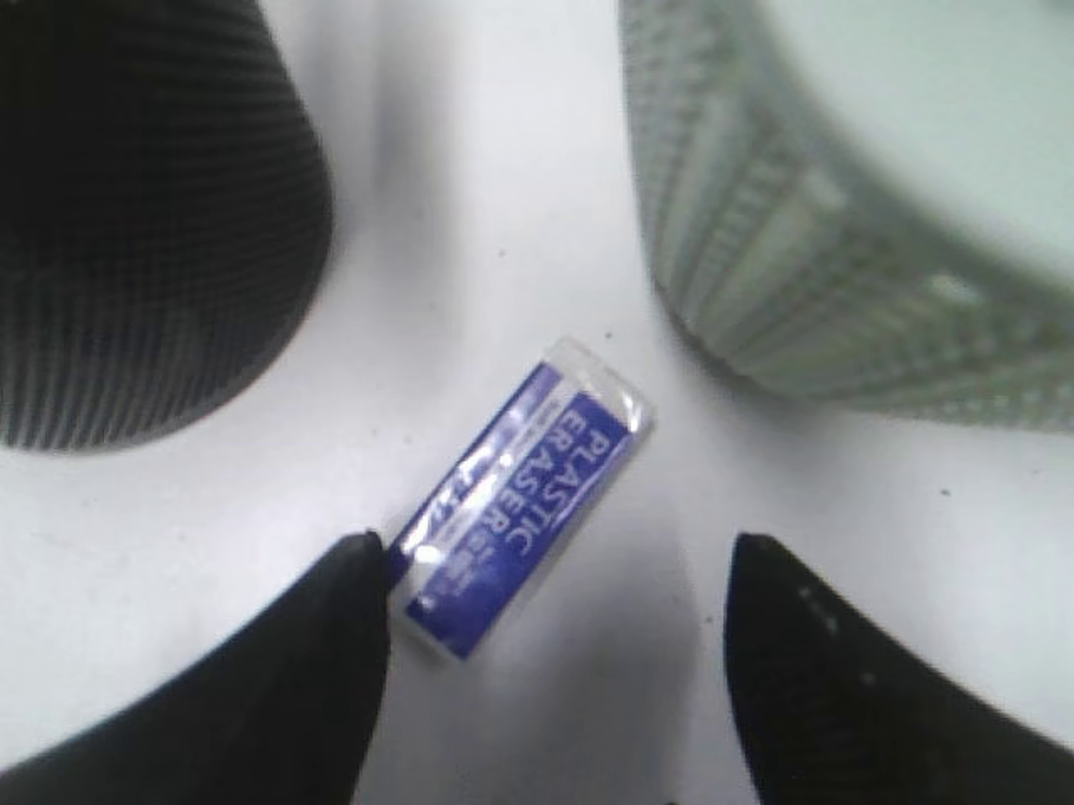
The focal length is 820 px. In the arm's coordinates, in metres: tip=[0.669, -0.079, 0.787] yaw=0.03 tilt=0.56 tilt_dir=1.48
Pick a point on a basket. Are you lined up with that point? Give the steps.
Basket: at (806, 252)
Going straight down, the gripper lands at: (544, 582)
Gap right in the picture ≈ 0.013 m
Gap up in the picture ≈ 0.031 m
Picture right, in the arm's axes = (cos(yaw), sin(yaw)) = (cos(0.03), sin(0.03)) = (1.000, 0.030)
Picture up, in the arm's axes = (-sin(yaw), cos(yaw)) = (-0.030, 1.000)
Move = gap right · picture right + gap up · picture up = 0.013 · (1.000, 0.030) + 0.031 · (-0.030, 1.000) = (0.012, 0.031) m
Goal = tip + move = (0.669, -0.079) + (0.012, 0.031) = (0.681, -0.048) m
Length of the move = √(0.012² + 0.031²) = 0.033 m
Lined up (within 0.02 m)? 0.033 ≥ 0.02, so no
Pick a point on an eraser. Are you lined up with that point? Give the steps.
Eraser: at (524, 493)
Going straight down, the gripper lands at: (544, 582)
Gap right in the picture ≈ -0.004 m
Gap up in the picture ≈ 0.014 m
Picture right, in the arm's axes = (cos(yaw), sin(yaw)) = (cos(0.03), sin(0.03)) = (1.000, 0.030)
Picture up, in the arm's axes = (-sin(yaw), cos(yaw)) = (-0.030, 1.000)
Move = gap right · picture right + gap up · picture up = -0.004 · (1.000, 0.030) + 0.014 · (-0.030, 1.000) = (-0.004, 0.014) m
Goal = tip + move = (0.669, -0.079) + (-0.004, 0.014) = (0.665, -0.065) m
Length of the move = √((-0.004)² + 0.014²) = 0.015 m
Lined up (within 0.02 m)? 0.015 < 0.02, so yes
